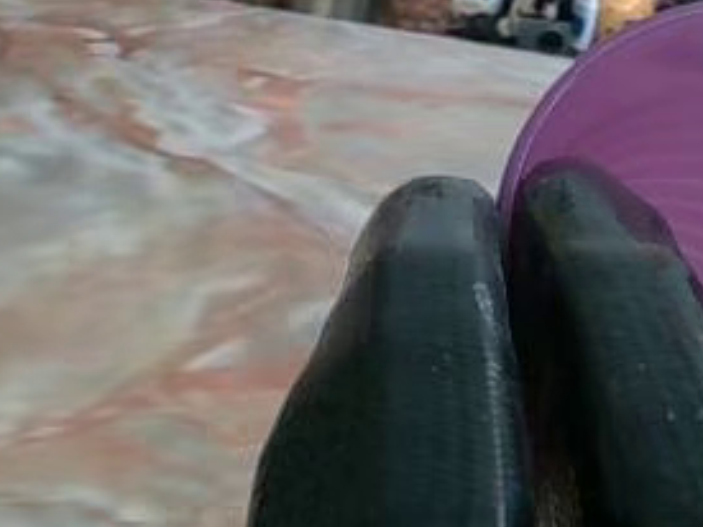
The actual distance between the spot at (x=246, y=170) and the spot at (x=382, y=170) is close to 78 mm.
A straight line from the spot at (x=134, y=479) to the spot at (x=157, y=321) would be 95 mm long.
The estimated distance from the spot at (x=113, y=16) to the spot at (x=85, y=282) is 404 mm.
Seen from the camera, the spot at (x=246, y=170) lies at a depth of 578 mm.
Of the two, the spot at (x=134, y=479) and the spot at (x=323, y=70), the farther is the spot at (x=323, y=70).
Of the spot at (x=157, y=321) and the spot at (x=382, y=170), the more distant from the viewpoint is the spot at (x=382, y=170).
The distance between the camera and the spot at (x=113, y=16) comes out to 803 mm.
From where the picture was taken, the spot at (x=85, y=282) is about 458 mm away.
